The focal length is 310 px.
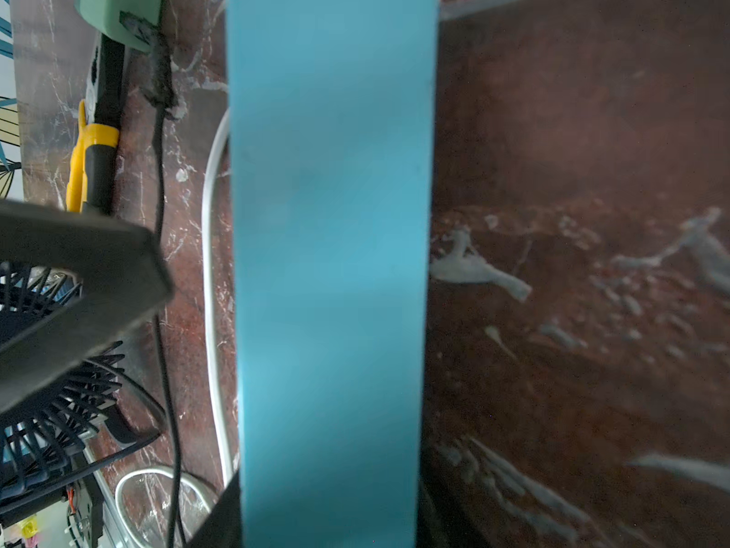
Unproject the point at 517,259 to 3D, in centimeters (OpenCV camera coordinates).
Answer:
(3.7, -0.3, 7.9)

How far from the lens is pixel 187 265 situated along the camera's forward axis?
0.167 metres

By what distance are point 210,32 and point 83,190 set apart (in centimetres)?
16.1

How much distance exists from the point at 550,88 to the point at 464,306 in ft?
0.167

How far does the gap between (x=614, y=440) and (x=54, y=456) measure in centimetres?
25.8

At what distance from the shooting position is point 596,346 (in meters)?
0.073

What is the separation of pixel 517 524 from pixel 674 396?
4.8 centimetres

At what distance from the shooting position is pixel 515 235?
0.258ft

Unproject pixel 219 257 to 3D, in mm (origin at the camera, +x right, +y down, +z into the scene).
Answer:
(-74, -8, 148)

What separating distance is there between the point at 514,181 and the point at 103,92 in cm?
24.4

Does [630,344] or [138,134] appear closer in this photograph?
[630,344]

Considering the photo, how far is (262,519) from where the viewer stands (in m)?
0.057

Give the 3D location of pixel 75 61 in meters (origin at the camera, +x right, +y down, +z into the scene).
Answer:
(-0.252, -0.172, 0.240)

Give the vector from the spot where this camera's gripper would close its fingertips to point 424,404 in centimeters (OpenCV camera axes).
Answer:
(2.6, -1.2, 0.1)

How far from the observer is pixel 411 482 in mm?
62

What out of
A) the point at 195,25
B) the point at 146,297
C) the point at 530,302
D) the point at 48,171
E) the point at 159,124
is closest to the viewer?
the point at 146,297

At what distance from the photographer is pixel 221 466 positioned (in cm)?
16.7

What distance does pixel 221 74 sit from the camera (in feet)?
0.437

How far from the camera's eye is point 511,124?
0.076 m

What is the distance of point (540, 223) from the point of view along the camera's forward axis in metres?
0.076

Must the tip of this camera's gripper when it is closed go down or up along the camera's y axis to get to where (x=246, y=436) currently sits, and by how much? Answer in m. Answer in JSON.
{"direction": "up", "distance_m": 0.022}

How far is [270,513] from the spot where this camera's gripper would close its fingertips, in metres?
0.040

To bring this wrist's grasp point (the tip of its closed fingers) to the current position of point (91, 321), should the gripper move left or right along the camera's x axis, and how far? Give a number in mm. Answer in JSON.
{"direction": "left", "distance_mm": 45}

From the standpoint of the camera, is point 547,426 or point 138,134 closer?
point 547,426

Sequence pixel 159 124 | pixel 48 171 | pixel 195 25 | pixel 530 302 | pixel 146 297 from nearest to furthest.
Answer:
pixel 146 297
pixel 530 302
pixel 195 25
pixel 159 124
pixel 48 171

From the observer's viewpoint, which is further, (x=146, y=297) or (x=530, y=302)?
(x=530, y=302)
